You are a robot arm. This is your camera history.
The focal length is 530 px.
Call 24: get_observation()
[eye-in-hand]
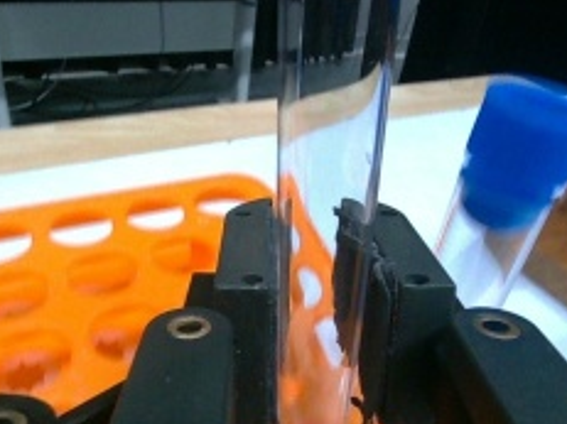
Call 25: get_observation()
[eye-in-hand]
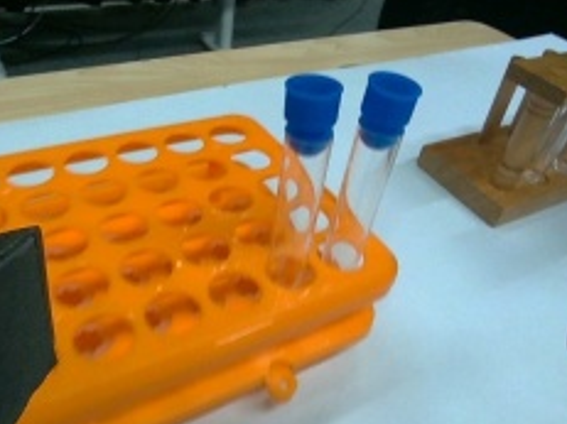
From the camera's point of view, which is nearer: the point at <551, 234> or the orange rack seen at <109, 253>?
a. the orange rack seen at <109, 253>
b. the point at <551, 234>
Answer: a
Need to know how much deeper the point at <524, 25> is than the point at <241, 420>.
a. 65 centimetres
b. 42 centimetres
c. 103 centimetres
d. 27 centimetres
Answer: c
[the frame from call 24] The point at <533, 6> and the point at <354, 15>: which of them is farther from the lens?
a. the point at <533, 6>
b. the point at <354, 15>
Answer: a
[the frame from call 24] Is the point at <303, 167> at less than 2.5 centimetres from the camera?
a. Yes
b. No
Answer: b
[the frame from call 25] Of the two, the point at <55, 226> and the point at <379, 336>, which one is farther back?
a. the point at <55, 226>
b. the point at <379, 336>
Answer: b
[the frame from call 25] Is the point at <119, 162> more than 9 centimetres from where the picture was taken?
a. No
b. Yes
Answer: b
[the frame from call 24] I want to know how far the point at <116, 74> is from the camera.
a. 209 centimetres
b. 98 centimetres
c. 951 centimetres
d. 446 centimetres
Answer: a
